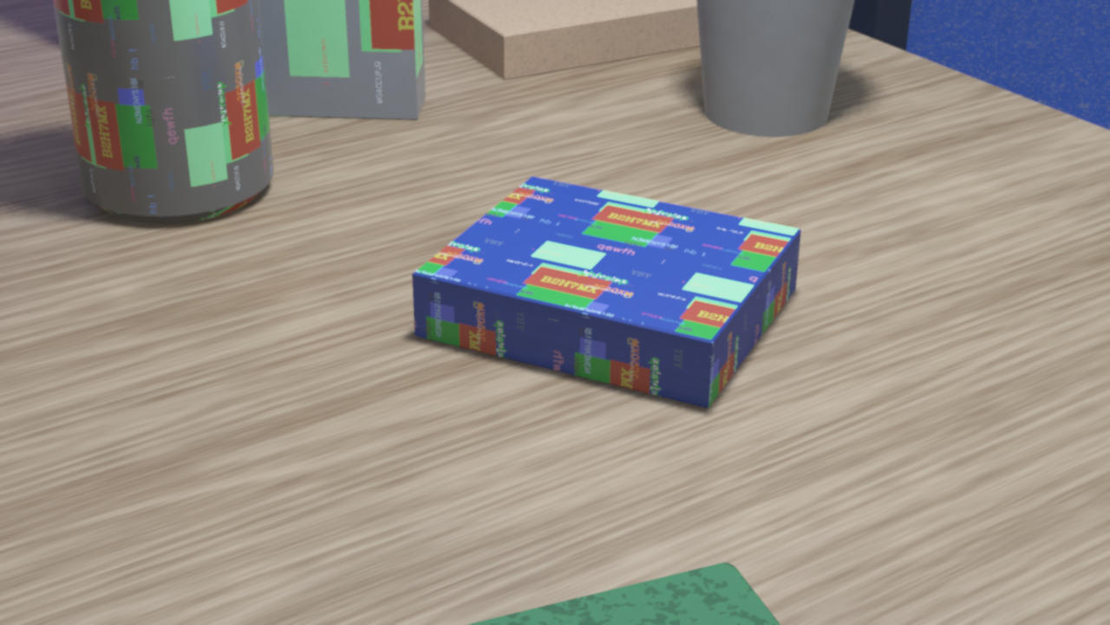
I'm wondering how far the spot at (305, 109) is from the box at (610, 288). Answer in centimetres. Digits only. 26.2
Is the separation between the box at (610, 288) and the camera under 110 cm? yes
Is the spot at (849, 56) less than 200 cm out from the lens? yes
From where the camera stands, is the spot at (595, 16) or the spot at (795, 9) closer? spot at (795, 9)
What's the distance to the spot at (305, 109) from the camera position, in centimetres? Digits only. 73.3
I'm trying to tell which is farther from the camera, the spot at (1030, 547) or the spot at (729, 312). spot at (729, 312)
